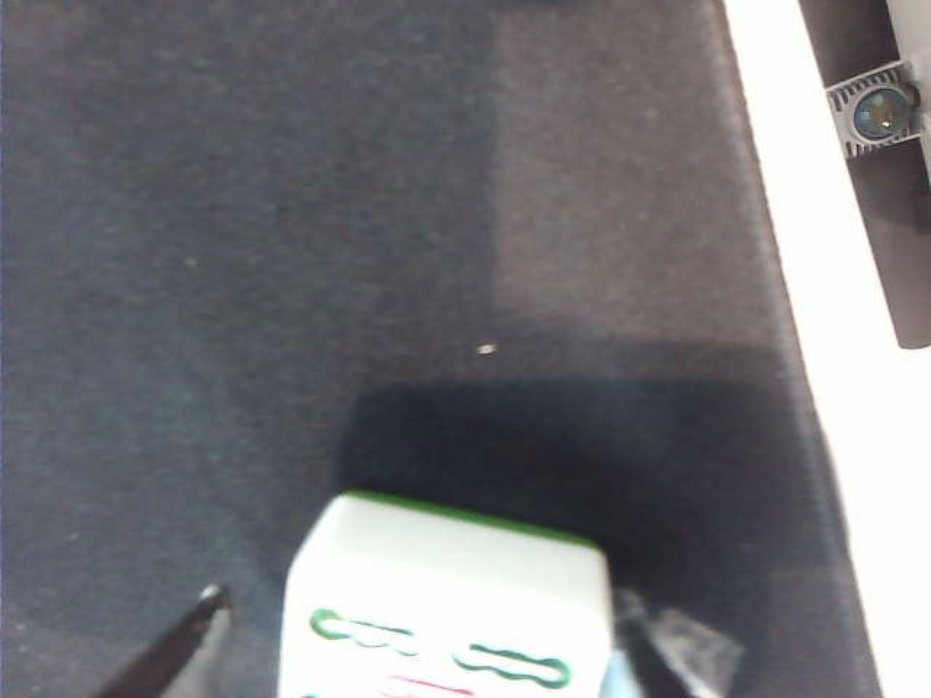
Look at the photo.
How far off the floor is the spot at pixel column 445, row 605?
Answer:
23 millimetres
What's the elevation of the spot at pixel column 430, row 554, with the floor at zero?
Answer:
17 millimetres
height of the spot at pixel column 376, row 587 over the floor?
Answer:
22 millimetres
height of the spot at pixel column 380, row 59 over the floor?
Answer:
0 millimetres
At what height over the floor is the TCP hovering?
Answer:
18 millimetres
